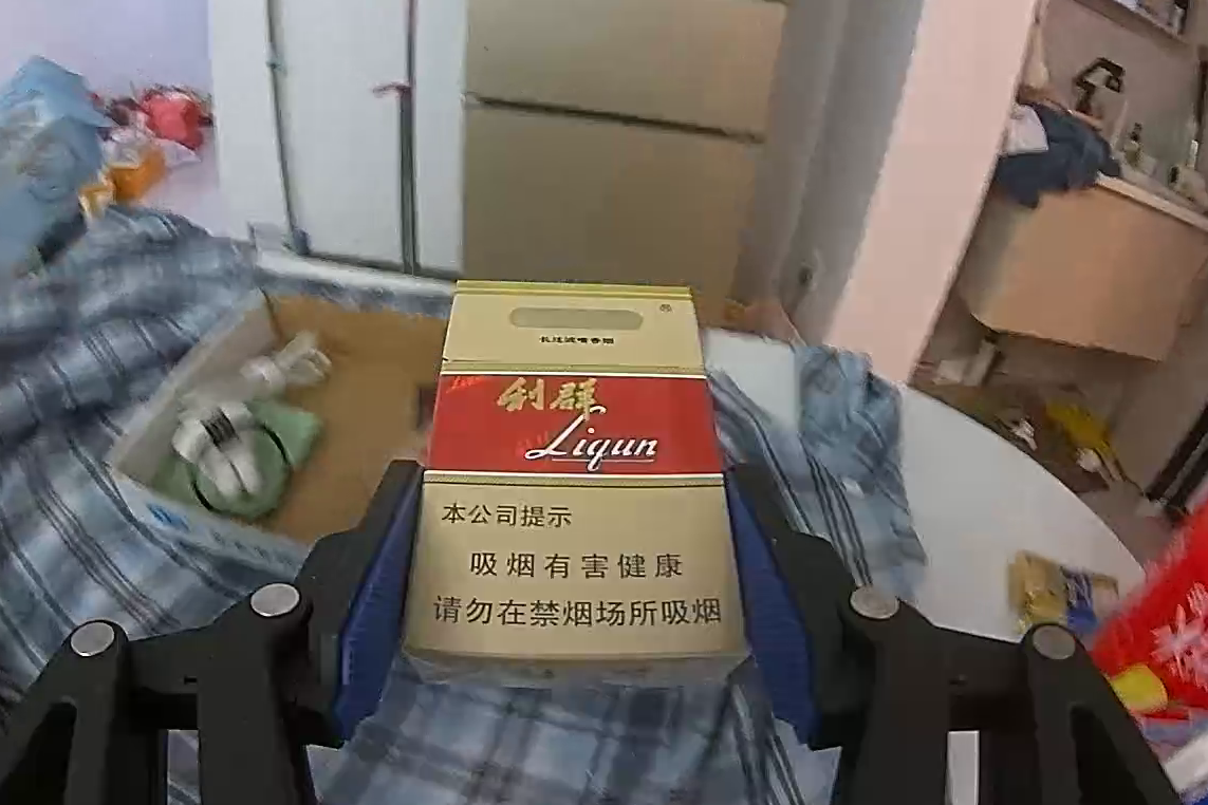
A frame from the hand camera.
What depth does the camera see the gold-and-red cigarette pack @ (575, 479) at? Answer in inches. Looks like 4.5 inches.
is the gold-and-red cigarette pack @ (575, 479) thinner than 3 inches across yep
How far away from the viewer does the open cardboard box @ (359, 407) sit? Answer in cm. It's roughly 39.0 centimetres from the lens.
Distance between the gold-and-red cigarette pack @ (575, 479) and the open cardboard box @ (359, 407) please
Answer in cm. I'd say 30.8 centimetres.
